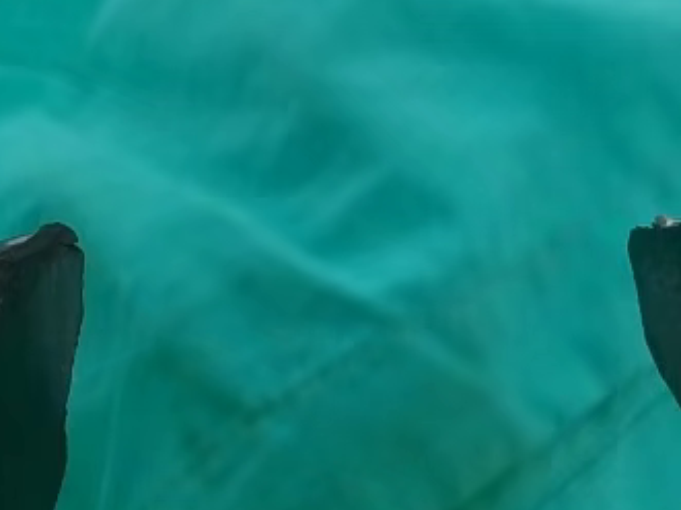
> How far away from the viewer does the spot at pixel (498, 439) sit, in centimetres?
The depth is 13.8 centimetres.
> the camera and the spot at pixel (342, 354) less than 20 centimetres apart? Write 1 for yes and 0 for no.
1
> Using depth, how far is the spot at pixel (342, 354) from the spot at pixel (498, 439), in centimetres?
roughly 2.9 centimetres
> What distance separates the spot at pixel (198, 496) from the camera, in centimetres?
13.0 centimetres from the camera.
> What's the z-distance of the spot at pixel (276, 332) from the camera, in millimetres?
Looks like 134 millimetres.
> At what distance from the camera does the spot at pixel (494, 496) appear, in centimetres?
Its depth is about 13.7 centimetres.
